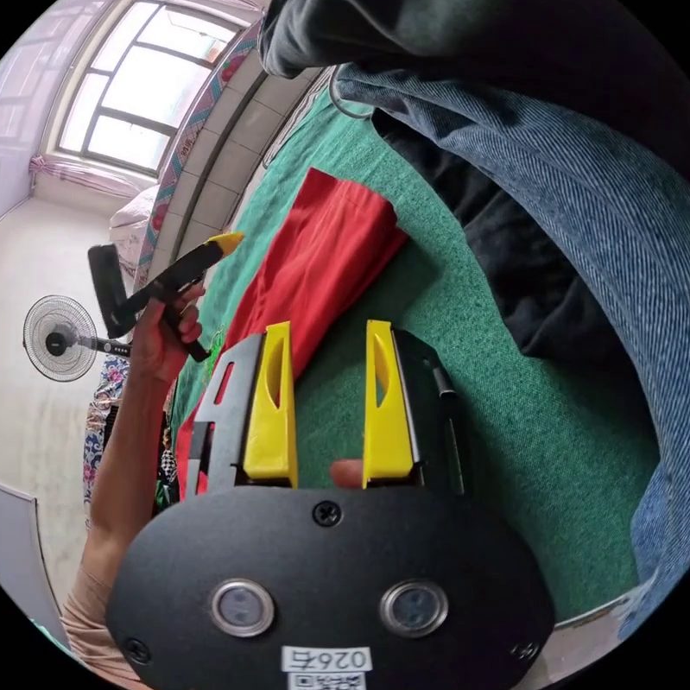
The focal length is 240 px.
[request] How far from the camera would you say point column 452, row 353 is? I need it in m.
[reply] Approximately 0.153 m
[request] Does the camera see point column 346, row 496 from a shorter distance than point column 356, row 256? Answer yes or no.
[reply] Yes
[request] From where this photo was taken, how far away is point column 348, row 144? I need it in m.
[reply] Approximately 0.280 m
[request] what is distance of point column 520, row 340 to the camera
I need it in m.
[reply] Approximately 0.103 m
